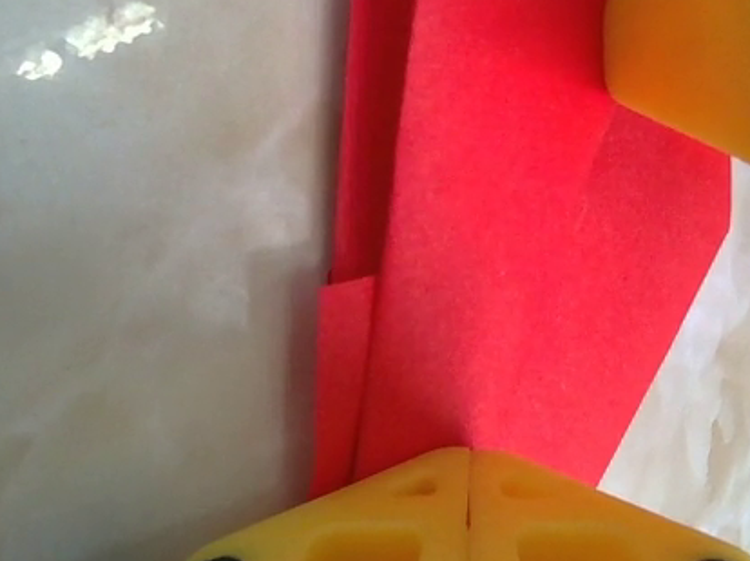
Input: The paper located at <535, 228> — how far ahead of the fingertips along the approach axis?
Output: 2.1 cm.
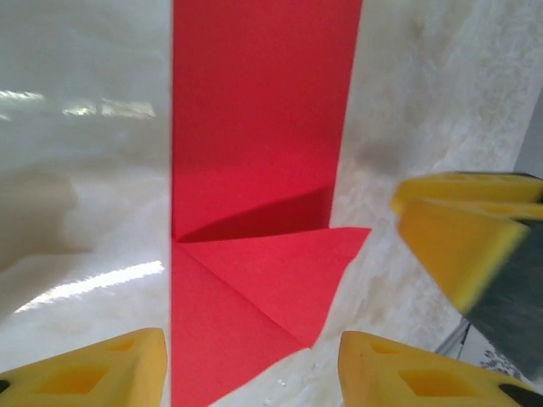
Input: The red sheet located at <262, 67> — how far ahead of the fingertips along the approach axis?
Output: 7.2 cm.
